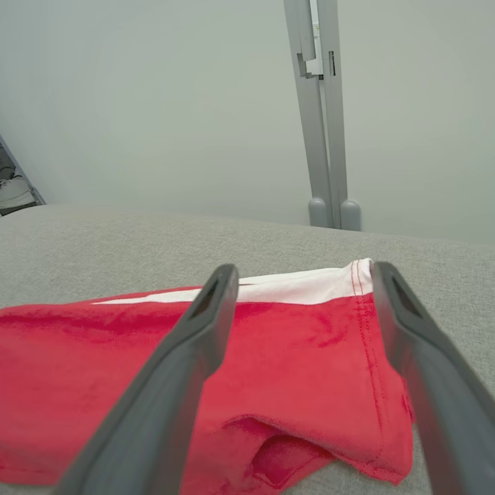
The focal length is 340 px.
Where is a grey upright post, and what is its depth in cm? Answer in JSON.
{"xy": [312, 119], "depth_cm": 60.8}
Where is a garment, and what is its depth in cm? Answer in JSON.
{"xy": [82, 376], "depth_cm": 21.8}
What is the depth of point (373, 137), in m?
0.582
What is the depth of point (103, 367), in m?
0.224
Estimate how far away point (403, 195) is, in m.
0.627
